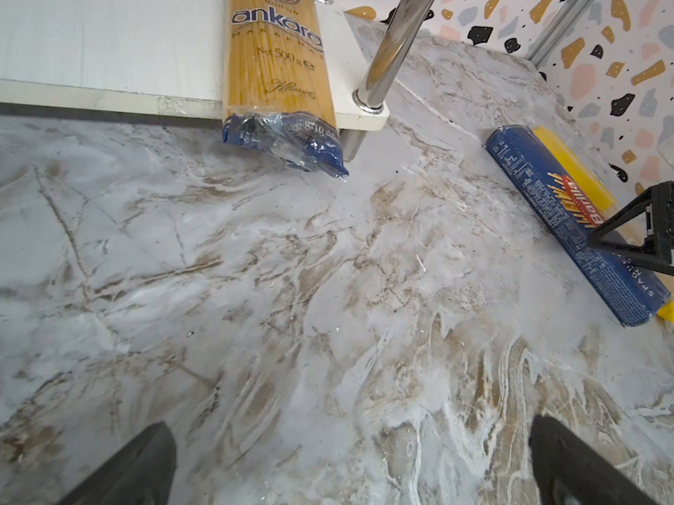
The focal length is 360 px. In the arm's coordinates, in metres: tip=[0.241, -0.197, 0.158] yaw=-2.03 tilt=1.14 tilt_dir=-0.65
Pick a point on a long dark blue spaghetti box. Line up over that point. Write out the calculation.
Long dark blue spaghetti box: at (632, 291)
Going straight down, the gripper lands at: (251, 490)
Gap right in the picture ≈ 0.382 m
Gap up in the picture ≈ 0.175 m
Picture right, in the arm's axes = (cos(yaw), sin(yaw)) = (cos(-2.03), sin(-2.03)) = (-0.443, -0.896)
Picture up, in the arm's axes = (-sin(yaw), cos(yaw)) = (0.896, -0.443)
Move = gap right * picture right + gap up * picture up = 0.382 * (-0.443, -0.896) + 0.175 * (0.896, -0.443) = (-0.012, -0.420) m
Goal = tip + move = (0.241, -0.197) + (-0.012, -0.420) = (0.229, -0.617) m
Length of the move = sqrt((-0.012)^2 + (-0.420)^2) = 0.420 m
Already lined up (within 0.02 m)? 0.420 >= 0.02, so no
